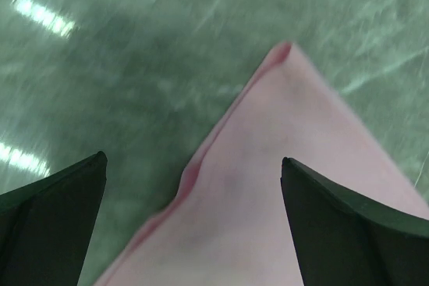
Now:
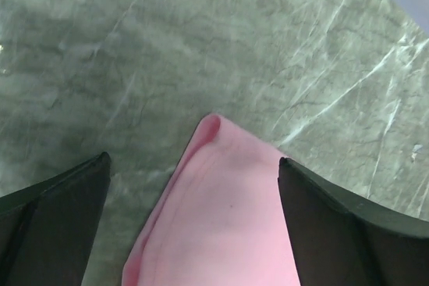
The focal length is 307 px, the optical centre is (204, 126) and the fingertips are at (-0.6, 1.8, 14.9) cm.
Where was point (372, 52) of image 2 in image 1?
out of view
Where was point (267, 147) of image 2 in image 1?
[326, 90]
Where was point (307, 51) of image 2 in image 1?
[377, 6]
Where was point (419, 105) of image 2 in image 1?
out of view
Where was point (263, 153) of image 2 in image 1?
[322, 95]
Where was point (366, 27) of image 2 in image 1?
out of view
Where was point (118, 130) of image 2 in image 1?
[201, 40]
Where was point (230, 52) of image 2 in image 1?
out of view
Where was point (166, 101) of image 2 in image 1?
[245, 23]
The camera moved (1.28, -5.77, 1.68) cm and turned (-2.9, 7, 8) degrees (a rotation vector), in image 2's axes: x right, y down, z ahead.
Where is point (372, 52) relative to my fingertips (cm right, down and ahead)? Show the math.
Same point in image 1: out of view, so can't triangulate
Depth ≈ 22.5 cm
Right of the camera ≈ 12.5 cm
Down from the camera ≈ -5.5 cm
From the fingertips = (right, down, depth) - fingertips = (12.5, -5.5, 22.5) - (-0.6, 1.8, 14.9) = (13.1, -7.3, 7.6) cm
Between the fingers? no
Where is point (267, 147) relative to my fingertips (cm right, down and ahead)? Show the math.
Same point in image 1: (326, 90)
Lens distortion: small
With the camera's turn undone = (326, 90) rotated by (2.9, -7, -8) degrees = (278, 62)
Parallax in y = 62 - 147 = -85 px
Pixels from centre = 62 - 126 = -64 px
Depth = (focal length * move down - pixels from centre * move ahead) / parallax = (307 * (-5.77) - (-64) * 1.68) / (-85) = (-1771.39 - (-107.52)) / (-85) = -1663.87 / (-85) = 19.6 cm
Right of the camera = (x - centre x) * depth / focal length = (267 - 204) * 19.6 / 307 = 4.0 cm
Down from the camera = (y - centre y) * depth / focal length = (147 - 126) * 19.6 / 307 = 1.3 cm
From the fingertips = (right, down, depth) - fingertips = (4.0, 1.3, 19.6) - (-0.6, 1.8, 14.9) = (4.6, -0.5, 4.7) cm
Between the fingers? no
